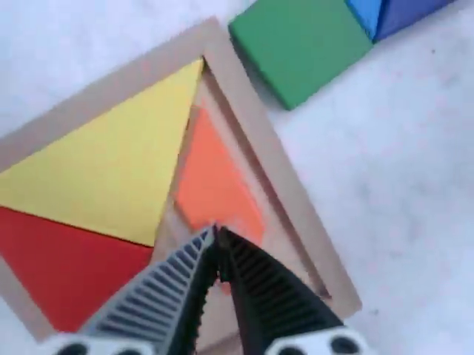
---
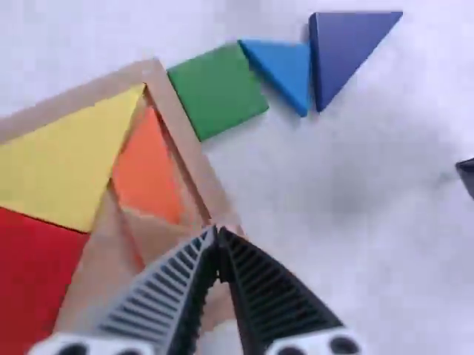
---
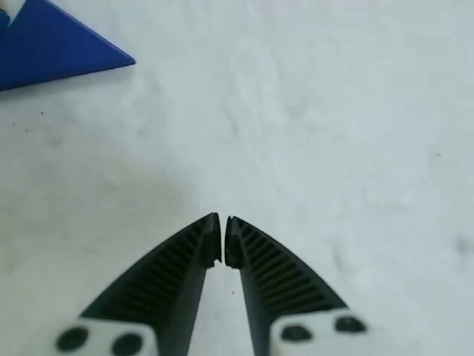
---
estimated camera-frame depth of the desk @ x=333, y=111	0.156 m
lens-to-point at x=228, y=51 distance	0.151 m
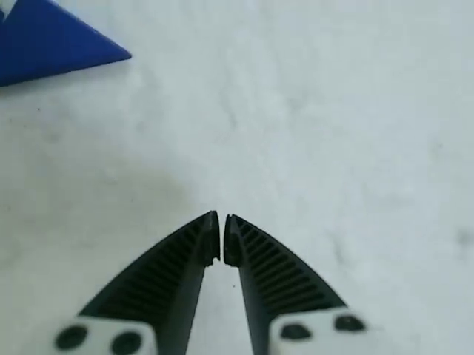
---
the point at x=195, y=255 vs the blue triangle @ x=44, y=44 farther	The blue triangle @ x=44, y=44
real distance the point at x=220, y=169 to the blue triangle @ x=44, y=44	0.089 m
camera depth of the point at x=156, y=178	0.156 m
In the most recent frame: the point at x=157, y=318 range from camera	0.080 m
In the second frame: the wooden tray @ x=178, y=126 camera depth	0.146 m
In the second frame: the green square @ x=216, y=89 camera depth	0.146 m
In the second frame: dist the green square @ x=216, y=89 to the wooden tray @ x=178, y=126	0.023 m
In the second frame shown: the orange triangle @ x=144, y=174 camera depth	0.144 m
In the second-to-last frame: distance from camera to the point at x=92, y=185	0.156 m
